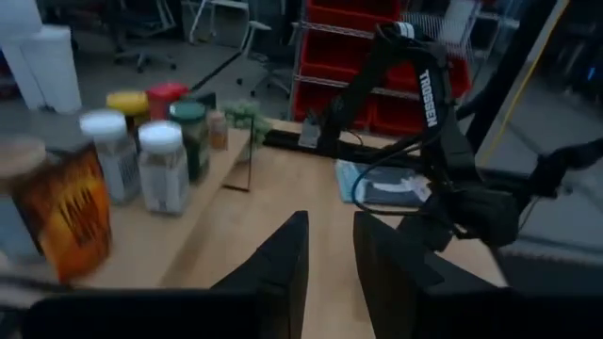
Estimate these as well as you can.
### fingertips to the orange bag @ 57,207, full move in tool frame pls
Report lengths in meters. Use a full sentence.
The fingertips will meet the orange bag @ 57,207 after a gripper-frame move of 0.209 metres left, 0.054 metres down and 0.122 metres forward.

